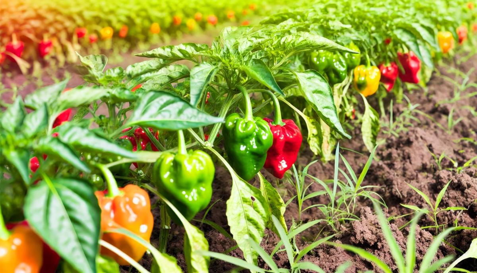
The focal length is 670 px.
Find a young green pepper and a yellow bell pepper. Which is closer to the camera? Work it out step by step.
Young green pepper: at (247, 141), depth ≈ 80.8 cm
Yellow bell pepper: at (367, 79), depth ≈ 115.4 cm
Depths: 80.8 < 115.4
Closer: young green pepper
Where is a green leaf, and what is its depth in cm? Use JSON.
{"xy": [167, 113], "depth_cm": 68.8}
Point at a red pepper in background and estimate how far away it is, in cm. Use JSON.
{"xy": [409, 67], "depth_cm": 129.7}
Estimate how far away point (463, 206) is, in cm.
93.9
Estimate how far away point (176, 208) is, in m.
0.750
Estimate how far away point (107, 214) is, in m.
0.686
